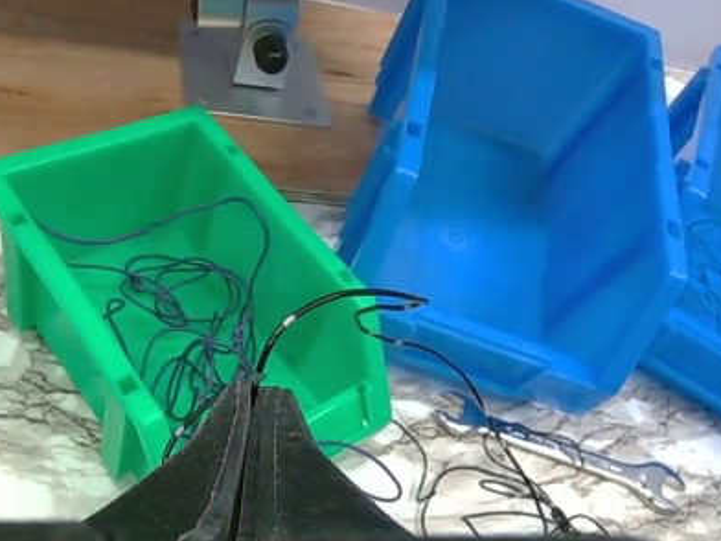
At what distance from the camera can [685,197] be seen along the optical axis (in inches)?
16.14

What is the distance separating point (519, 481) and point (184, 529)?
338 millimetres

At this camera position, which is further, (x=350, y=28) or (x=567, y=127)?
(x=350, y=28)

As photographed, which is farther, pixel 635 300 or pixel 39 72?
pixel 39 72

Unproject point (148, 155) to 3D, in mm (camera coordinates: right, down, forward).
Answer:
(-105, -56, 350)

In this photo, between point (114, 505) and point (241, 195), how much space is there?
0.277 metres

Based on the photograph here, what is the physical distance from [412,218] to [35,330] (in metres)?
0.239

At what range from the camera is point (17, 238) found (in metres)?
0.279

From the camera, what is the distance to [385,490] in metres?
0.353

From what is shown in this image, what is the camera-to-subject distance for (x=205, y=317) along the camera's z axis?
37.4cm

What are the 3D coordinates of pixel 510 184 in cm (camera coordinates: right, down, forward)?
(10.3, -5.9, 51.8)

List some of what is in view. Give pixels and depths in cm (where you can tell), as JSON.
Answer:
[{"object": "cables", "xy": [343, 293]}, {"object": "green bin", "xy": [68, 188], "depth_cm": 32.8}]

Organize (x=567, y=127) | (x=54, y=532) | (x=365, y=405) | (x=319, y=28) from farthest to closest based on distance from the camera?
(x=319, y=28)
(x=567, y=127)
(x=365, y=405)
(x=54, y=532)

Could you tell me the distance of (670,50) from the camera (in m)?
0.776

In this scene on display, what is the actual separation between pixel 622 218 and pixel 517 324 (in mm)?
86

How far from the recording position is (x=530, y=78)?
1.641ft

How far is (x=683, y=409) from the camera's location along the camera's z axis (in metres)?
0.463

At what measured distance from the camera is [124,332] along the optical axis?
1.152ft
